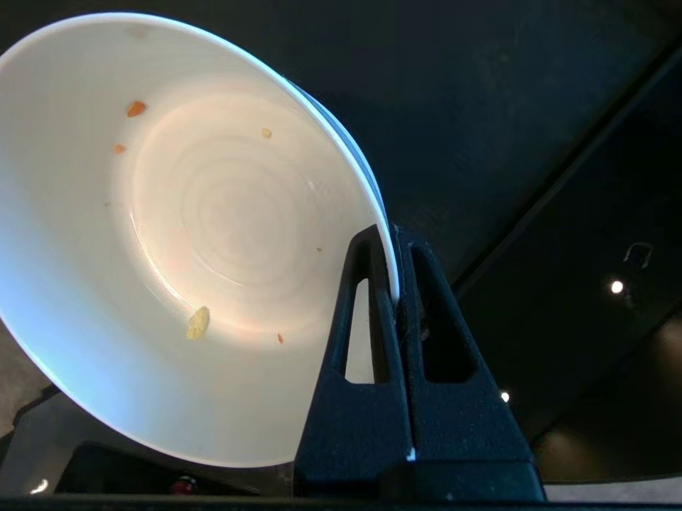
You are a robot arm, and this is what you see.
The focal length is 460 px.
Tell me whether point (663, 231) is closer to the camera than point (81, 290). No.
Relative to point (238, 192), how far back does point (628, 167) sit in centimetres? 6.8 centimeters.
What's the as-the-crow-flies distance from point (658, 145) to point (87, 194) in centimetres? 26.0 centimeters.
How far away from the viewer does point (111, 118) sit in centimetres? 14.5 centimeters.
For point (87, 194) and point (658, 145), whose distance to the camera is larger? Point (658, 145).
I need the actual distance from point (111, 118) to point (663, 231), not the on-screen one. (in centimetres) 25.8 centimeters.
